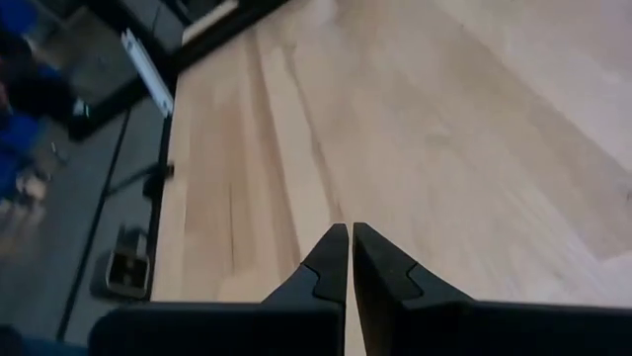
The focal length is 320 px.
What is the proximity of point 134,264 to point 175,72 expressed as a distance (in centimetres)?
41.7

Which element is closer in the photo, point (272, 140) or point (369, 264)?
point (369, 264)

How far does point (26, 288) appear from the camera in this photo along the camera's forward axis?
2.107 m

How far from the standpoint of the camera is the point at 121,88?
26.53 inches

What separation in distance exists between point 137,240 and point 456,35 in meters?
0.429

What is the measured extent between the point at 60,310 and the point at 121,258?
2.054 m

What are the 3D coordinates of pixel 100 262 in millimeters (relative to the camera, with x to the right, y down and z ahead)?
(-225, 86, 327)

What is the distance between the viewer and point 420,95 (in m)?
0.315

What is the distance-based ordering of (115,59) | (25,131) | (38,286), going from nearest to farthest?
(38,286) → (25,131) → (115,59)

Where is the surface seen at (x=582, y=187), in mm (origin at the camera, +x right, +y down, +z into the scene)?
(175, 5, 208)

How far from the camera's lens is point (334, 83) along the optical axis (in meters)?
0.387

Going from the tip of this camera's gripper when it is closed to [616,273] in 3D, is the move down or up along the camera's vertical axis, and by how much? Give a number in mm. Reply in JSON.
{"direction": "down", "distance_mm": 34}

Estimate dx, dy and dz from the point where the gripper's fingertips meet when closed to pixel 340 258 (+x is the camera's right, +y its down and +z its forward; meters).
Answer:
(-0.005, 0.000, -0.033)

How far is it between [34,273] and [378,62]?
280.1 centimetres

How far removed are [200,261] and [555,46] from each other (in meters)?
0.388

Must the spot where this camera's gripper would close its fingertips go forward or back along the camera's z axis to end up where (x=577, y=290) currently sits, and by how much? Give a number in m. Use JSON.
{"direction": "forward", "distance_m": 0.073}

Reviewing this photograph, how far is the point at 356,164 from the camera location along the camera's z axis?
306mm

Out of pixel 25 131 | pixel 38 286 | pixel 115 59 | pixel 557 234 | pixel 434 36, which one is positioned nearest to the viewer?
pixel 557 234

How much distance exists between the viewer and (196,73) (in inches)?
23.46

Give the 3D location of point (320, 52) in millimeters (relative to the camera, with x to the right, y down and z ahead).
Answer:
(4, -173, 436)

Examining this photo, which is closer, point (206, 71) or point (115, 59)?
point (206, 71)

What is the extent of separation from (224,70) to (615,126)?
513 mm

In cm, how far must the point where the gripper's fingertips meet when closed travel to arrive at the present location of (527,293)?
15.3

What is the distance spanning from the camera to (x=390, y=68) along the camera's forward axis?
354 millimetres

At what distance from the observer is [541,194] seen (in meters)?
0.217

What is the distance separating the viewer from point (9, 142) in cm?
263.6

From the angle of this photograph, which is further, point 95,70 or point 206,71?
point 95,70
